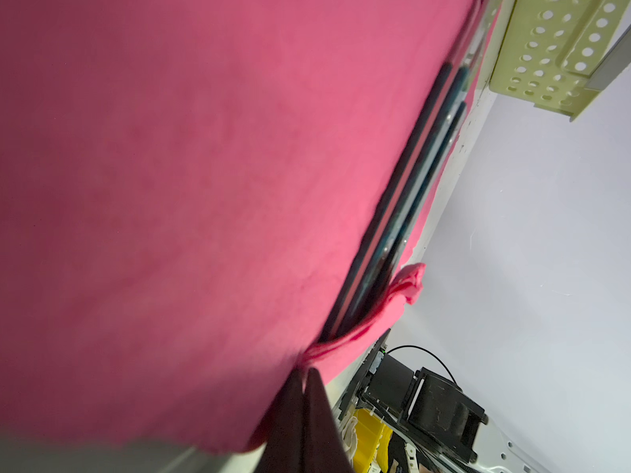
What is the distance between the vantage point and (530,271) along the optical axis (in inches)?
23.30

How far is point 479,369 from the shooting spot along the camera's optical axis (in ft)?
2.136

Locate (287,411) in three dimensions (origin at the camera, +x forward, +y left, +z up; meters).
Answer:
(0.073, 0.008, -0.045)

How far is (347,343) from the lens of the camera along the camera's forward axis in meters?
0.101

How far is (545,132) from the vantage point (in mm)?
567

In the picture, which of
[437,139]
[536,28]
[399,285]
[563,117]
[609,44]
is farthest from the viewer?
[563,117]

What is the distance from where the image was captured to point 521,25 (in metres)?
0.216

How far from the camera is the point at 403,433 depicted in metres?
0.377

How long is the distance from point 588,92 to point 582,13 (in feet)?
0.243

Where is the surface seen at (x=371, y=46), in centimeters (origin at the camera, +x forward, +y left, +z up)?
(4.4, -0.9, 3.0)

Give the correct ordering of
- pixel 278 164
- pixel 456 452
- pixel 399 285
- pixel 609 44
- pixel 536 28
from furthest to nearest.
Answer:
pixel 456 452
pixel 536 28
pixel 609 44
pixel 399 285
pixel 278 164

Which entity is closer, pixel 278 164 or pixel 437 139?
pixel 278 164

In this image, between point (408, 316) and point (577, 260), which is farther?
point (408, 316)

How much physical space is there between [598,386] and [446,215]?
1.378 feet

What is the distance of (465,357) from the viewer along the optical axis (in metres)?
0.664

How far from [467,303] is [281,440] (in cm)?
70.3

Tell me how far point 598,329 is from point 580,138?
35.3cm

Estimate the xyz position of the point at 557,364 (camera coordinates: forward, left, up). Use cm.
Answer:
(58.1, -50.5, -24.9)

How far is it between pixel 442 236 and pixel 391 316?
61.0cm

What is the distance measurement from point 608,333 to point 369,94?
0.771 m

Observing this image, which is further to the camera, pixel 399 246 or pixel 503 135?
pixel 503 135

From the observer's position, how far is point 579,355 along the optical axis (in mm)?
564

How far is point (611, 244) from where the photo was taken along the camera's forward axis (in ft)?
1.744
